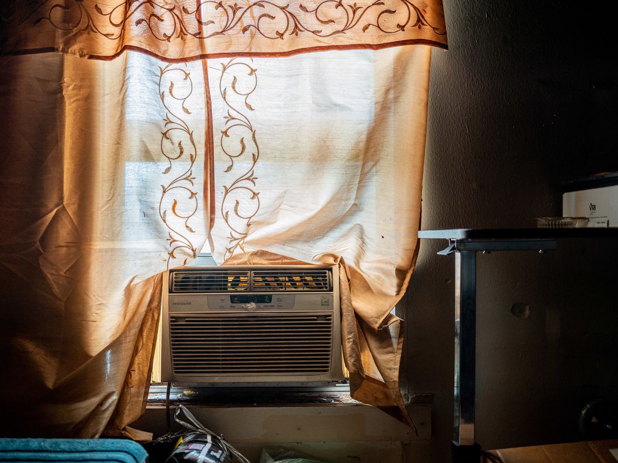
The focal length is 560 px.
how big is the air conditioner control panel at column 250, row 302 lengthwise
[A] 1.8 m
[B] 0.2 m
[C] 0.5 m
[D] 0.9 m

C

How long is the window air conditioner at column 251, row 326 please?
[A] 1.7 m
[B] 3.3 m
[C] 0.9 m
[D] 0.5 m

D

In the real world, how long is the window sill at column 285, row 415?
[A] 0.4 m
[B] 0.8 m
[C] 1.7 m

B

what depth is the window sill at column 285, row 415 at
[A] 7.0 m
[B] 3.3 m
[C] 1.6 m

C

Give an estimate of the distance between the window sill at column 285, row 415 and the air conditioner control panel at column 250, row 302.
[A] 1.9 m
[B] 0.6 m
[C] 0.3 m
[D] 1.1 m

C

